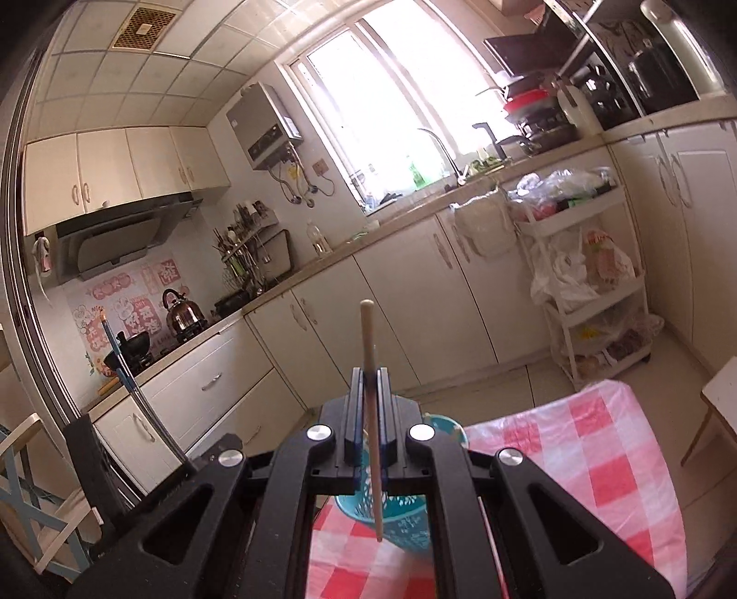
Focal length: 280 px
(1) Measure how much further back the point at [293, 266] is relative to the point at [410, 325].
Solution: About 62.9 cm further away.
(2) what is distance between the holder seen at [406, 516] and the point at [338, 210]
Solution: Approximately 167.9 cm.
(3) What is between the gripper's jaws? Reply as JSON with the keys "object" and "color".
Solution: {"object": "thin stick", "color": "light brown"}
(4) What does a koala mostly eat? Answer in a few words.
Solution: Eucalyptus leaves
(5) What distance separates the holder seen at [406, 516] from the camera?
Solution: 17.6 cm or so.
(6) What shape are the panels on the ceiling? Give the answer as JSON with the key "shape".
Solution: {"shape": "square"}
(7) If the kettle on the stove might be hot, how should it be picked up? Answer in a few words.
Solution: By its top handle
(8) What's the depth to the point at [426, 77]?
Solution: It's 124.8 cm away.
